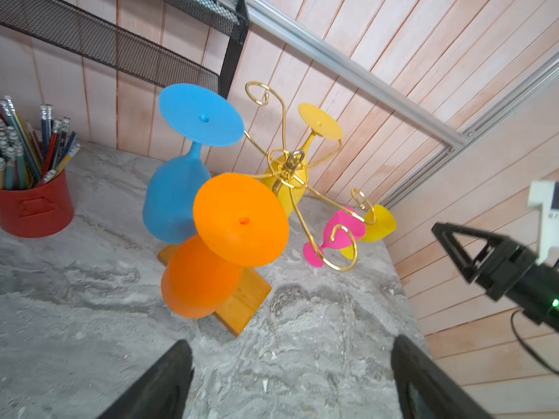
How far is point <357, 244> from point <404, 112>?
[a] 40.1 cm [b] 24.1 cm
a
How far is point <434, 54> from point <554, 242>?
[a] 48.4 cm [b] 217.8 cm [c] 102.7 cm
a
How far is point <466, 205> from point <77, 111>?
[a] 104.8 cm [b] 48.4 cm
a
